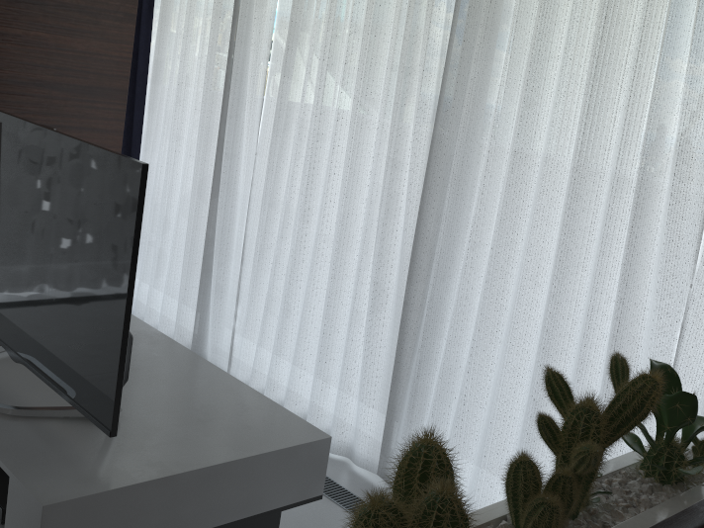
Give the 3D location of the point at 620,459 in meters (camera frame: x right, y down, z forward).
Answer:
(0.50, 0.36, 1.62)

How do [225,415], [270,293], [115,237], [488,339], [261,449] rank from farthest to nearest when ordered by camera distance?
[270,293]
[488,339]
[225,415]
[261,449]
[115,237]

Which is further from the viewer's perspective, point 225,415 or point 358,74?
point 358,74

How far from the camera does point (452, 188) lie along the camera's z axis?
308cm

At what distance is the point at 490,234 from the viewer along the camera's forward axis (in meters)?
3.07

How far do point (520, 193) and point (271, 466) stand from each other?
120 centimetres

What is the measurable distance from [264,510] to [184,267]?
212cm

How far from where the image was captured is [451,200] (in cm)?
309

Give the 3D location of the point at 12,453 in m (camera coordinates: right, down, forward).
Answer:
(-0.86, 0.48, 2.31)

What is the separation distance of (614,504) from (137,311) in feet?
12.5

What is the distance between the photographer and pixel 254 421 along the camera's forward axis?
8.86 feet

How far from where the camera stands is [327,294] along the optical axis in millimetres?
3665

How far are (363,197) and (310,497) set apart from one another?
4.38 ft

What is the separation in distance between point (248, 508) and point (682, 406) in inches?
54.8

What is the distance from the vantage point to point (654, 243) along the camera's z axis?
259 cm

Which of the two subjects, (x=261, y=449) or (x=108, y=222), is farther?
(x=261, y=449)

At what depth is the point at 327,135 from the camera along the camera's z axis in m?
3.71

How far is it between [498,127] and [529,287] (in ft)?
1.84

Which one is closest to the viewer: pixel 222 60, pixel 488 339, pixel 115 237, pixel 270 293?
pixel 115 237

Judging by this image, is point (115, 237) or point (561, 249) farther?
point (561, 249)

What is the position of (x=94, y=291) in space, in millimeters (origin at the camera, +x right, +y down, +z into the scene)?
(-666, 68, 2323)

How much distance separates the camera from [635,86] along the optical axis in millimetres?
2570

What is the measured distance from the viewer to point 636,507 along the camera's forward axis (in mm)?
1500
